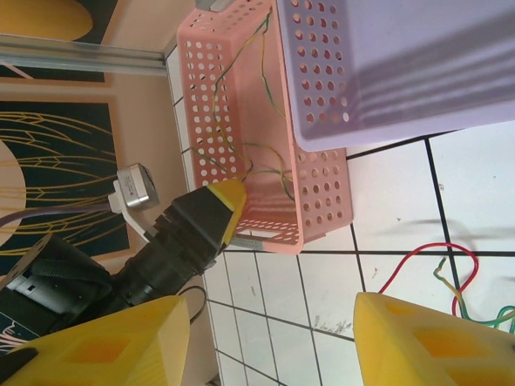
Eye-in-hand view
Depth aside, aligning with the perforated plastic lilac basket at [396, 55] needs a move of 11cm to the right and 4cm up.
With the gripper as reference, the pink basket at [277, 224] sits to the right.
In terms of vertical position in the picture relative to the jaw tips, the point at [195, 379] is further down.
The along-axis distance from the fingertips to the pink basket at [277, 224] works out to 29cm.
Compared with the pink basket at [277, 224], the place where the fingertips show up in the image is lower.
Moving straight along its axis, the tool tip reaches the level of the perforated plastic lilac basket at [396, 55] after 25cm.
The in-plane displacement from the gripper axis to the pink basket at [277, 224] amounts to 1cm to the right and 16cm down.
